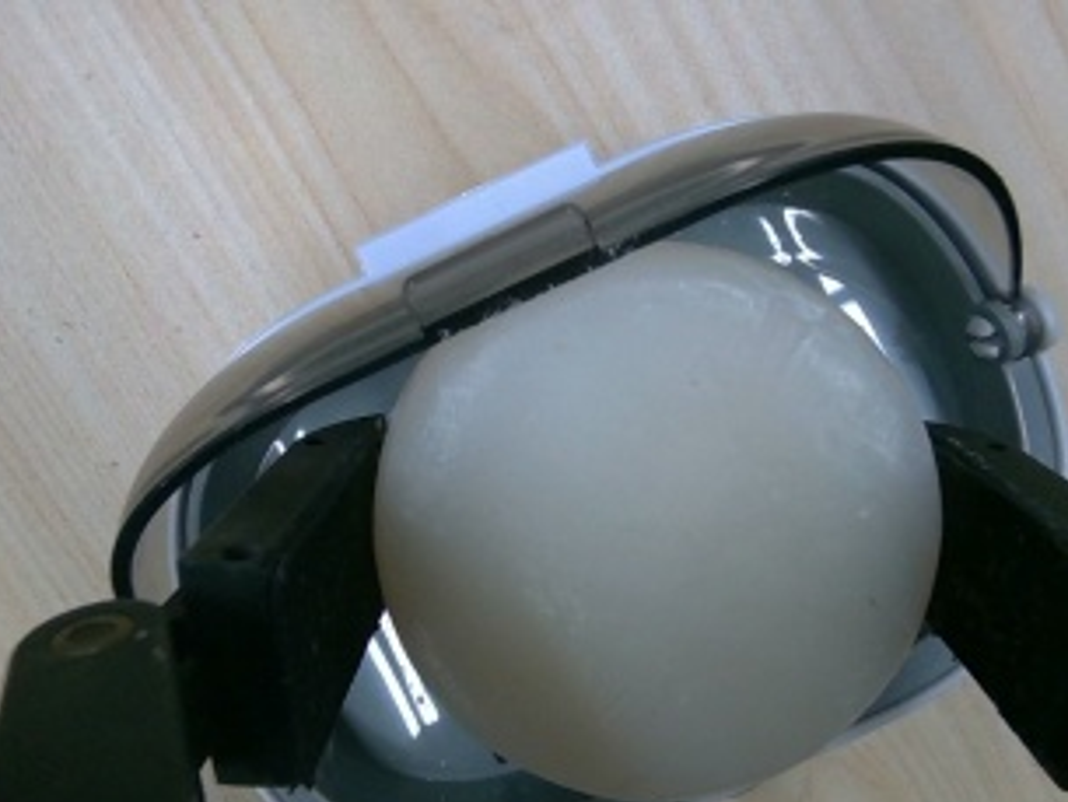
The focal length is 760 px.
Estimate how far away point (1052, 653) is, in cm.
7.2
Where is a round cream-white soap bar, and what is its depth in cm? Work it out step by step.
Pixel: (660, 506)
Edges: (411, 648), (920, 413)
Size in pixels = sqrt((920 - 411)^2 + (648 - 413)^2) = 561 px
True size: about 6.2 cm
Depth = focal length * true size / size in pixels = 760 * 6.2 / 561 = 8.4 cm
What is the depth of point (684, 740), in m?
0.08
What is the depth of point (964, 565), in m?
0.09
